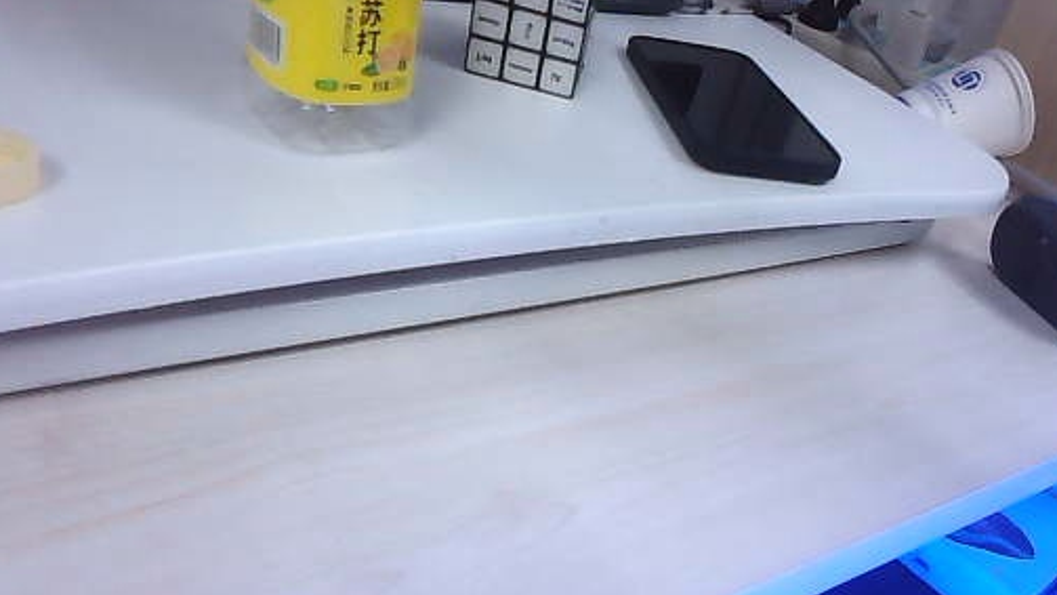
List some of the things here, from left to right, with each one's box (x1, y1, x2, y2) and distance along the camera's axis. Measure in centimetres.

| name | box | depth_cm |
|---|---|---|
| black smartphone | [626, 36, 841, 185] | 50.4 |
| white paper cup | [897, 48, 1036, 156] | 64.0 |

